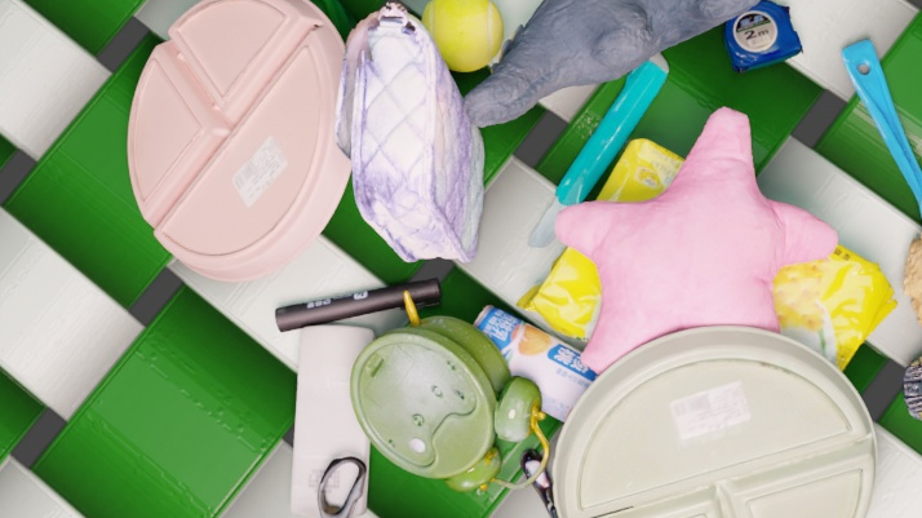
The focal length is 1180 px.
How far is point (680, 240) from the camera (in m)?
0.783
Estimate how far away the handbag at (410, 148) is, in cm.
85.5
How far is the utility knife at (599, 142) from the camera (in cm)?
93.9
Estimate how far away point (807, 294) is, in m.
0.852
